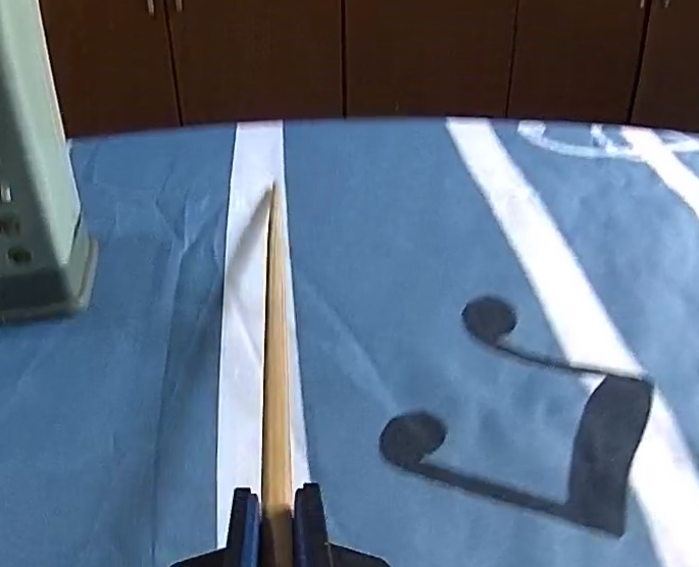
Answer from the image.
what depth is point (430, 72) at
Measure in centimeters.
144.6
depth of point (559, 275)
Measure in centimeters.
27.5
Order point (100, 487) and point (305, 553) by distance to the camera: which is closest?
point (305, 553)
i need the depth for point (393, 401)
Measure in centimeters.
21.3
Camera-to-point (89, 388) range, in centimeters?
21.1
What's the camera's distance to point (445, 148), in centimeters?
37.0
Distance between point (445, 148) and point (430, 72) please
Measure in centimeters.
116.5
